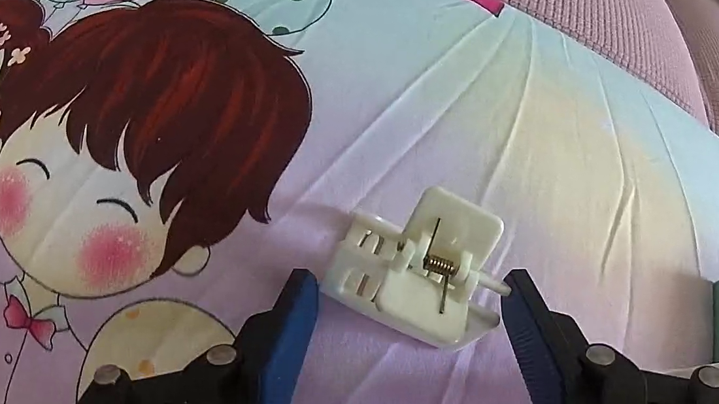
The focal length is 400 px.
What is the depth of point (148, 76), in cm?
13.7
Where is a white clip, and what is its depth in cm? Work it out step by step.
Location: (413, 279)
Opposite edges: (397, 330), (459, 197)
Size in the image = sqrt((459 - 397)**2 + (330 - 197)**2) = 147 px
Actual size ~ 3.6 cm
Depth = focal length * actual size / size in the image = 400 * 3.6 / 147 = 9.8 cm
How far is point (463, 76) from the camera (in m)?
0.189
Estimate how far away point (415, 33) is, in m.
0.195
